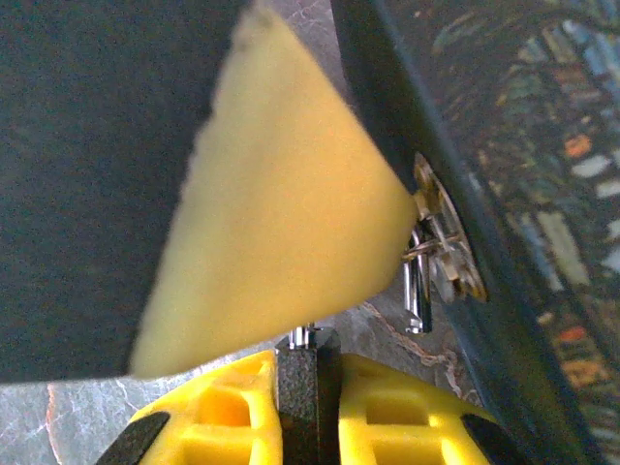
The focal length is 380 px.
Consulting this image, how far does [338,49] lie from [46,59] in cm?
12.1

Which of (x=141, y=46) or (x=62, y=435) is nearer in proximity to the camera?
(x=141, y=46)

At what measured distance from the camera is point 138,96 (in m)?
0.031

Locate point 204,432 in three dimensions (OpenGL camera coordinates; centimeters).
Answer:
(-1.7, -3.2, -5.9)

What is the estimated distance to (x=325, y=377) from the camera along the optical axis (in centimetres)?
7.0

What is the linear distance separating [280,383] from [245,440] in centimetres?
1.3

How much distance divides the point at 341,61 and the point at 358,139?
101mm

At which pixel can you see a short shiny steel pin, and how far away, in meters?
[417,286], 0.073 meters

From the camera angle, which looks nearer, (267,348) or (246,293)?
(246,293)

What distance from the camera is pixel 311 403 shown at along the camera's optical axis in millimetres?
68

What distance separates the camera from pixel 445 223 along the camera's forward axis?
0.063m

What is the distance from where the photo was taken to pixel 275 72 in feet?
0.109

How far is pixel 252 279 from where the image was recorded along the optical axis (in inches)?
1.51

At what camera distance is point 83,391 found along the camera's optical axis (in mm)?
127

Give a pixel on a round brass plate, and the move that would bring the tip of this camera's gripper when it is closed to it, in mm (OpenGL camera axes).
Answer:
(449, 236), offset (22, 34, 30)

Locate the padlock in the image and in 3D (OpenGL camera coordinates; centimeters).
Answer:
[310, 387], at (-0.1, -2.8, -6.8)

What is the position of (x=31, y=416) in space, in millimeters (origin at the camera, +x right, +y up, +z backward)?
(-97, -64, -129)

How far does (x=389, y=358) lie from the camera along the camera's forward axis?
0.112 meters

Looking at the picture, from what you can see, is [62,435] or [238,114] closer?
[238,114]
